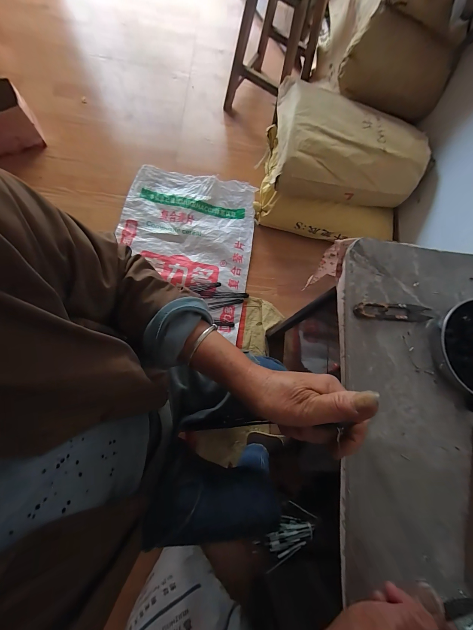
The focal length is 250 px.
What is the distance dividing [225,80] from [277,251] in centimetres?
110.8

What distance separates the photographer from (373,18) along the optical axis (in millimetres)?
969

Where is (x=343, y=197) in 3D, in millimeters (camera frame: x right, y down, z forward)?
(452, -499, 1106)

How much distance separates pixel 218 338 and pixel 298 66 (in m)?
2.02

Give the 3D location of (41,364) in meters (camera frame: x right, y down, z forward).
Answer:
(-0.116, 0.030, 0.146)

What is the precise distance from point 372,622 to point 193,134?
173.9cm

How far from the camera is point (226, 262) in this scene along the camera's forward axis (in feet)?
3.97

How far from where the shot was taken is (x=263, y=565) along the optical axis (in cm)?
88.1

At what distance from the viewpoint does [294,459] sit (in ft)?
3.17

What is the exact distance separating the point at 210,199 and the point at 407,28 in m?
0.92

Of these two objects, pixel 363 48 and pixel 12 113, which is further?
pixel 12 113

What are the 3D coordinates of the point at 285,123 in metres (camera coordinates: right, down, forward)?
(0.194, -0.762, 1.046)

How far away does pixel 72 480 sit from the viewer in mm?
197

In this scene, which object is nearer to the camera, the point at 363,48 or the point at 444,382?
the point at 444,382

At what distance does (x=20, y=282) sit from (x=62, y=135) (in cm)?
171.5

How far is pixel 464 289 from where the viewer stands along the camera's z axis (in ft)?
1.31

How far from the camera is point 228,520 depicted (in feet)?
1.50

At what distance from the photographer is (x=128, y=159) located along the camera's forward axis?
1.36 metres

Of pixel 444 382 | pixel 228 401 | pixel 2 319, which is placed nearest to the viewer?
pixel 2 319

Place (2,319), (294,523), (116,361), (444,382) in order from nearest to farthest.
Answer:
(2,319), (116,361), (444,382), (294,523)

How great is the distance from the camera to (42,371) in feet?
0.48

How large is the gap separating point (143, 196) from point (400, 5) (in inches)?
46.49

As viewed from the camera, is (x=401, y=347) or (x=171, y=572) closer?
(x=401, y=347)
